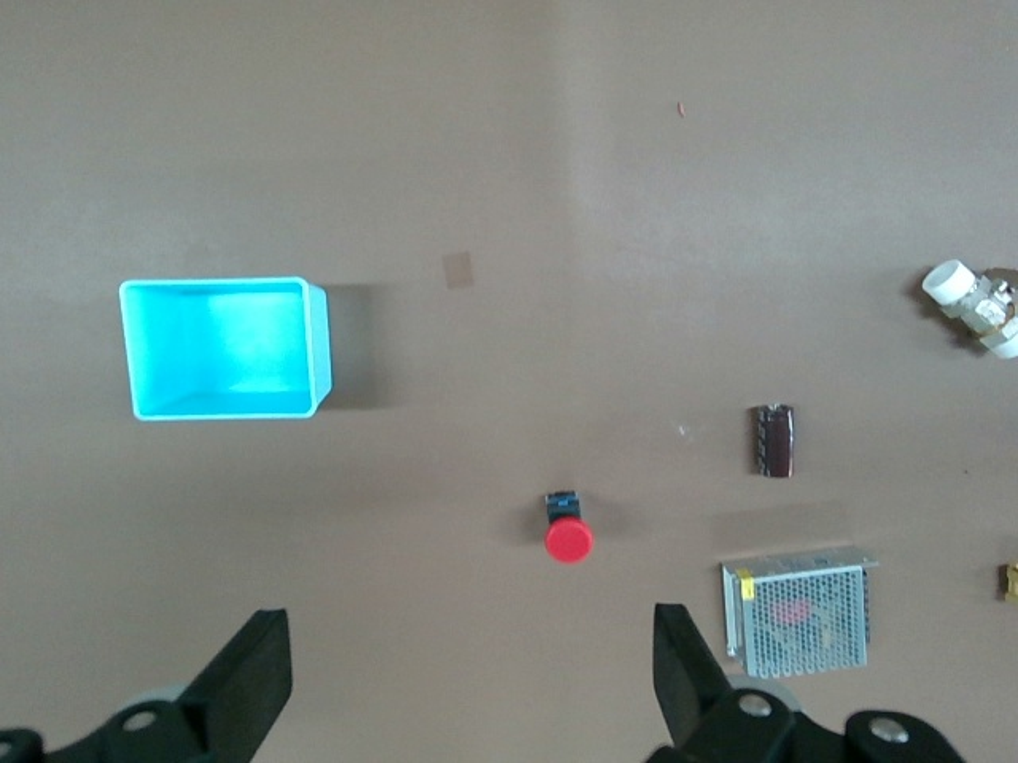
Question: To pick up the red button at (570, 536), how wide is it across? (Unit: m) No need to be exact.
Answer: 0.04 m

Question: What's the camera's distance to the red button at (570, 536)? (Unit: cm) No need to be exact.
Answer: 50 cm

